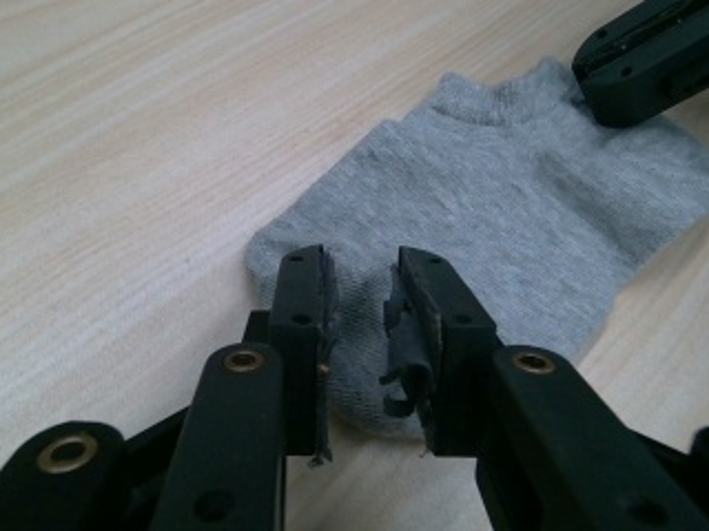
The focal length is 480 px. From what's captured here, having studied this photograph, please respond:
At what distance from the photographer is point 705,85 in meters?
0.145

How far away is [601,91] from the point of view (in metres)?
0.152

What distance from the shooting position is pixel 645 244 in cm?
14.3

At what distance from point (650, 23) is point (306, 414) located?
0.159 metres

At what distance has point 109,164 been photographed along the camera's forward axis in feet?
0.422

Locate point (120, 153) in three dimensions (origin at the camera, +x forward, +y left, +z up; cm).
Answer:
(13.1, 6.6, 3.2)

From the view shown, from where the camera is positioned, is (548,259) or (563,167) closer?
(548,259)

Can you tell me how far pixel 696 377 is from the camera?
0.423ft

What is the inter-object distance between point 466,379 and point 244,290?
0.064 metres

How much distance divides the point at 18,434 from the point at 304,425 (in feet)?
0.220

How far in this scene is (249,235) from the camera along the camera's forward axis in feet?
0.414

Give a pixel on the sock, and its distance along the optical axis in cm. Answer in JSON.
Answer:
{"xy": [517, 209], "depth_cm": 14.4}

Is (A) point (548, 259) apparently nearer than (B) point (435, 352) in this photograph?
No

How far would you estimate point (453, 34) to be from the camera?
0.182 metres

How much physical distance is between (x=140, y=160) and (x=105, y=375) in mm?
61

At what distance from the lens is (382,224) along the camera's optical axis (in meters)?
0.123

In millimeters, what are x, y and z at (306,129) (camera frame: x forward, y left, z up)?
(147, 15, 42)

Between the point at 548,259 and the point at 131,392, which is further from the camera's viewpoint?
the point at 548,259
